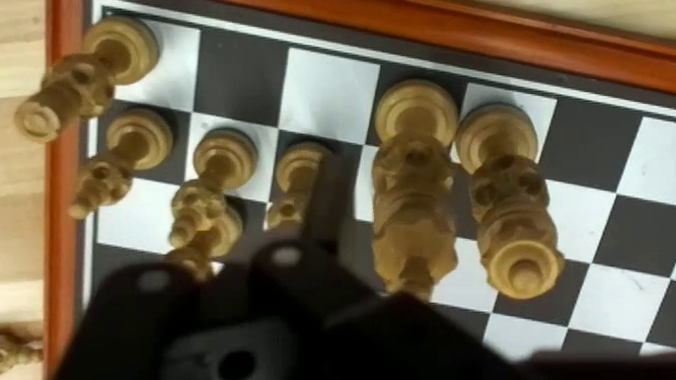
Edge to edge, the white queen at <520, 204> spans 2.9 cm.
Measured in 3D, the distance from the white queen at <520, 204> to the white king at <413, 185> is 3.7 cm.
